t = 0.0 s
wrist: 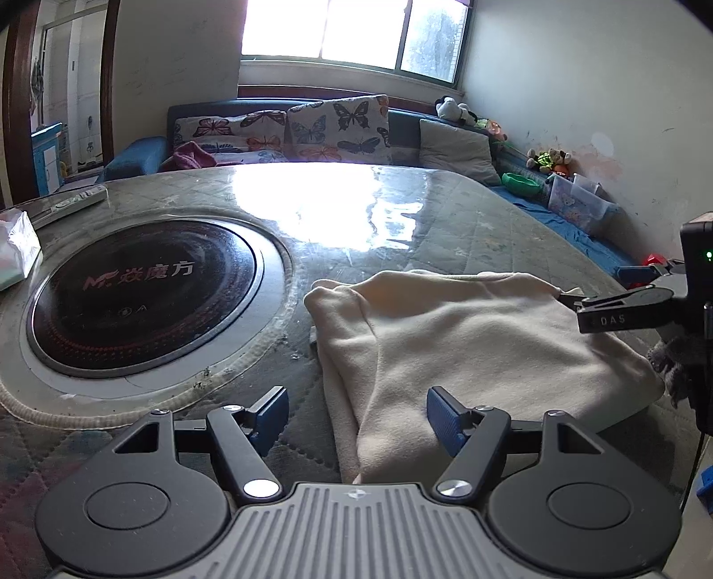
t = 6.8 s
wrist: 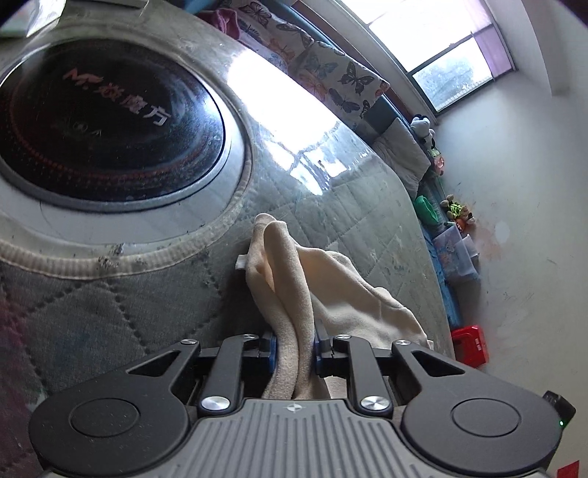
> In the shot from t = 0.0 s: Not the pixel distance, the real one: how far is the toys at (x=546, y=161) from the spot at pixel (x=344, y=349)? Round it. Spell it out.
two hundred thirty-seven centimetres
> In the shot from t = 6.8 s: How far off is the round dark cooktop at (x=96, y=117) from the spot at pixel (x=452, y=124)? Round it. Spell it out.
three hundred twenty-two centimetres
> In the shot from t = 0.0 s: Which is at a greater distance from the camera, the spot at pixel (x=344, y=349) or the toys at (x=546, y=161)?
the toys at (x=546, y=161)
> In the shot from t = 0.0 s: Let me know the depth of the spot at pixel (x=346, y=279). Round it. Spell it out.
twenty-seven centimetres
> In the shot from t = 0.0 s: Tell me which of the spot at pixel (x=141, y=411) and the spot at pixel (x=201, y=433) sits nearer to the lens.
the spot at pixel (x=201, y=433)
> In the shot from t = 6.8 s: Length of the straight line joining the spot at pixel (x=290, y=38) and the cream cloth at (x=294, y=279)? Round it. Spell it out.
one hundred seventy-one centimetres
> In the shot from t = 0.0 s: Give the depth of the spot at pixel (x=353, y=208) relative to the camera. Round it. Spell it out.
forty centimetres
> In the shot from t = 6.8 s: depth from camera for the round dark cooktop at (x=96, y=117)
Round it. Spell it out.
fourteen centimetres
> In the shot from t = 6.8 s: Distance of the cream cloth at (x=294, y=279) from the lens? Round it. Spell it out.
fifteen centimetres
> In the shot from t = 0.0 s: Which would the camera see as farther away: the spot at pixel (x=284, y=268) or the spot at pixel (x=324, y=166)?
the spot at pixel (x=324, y=166)
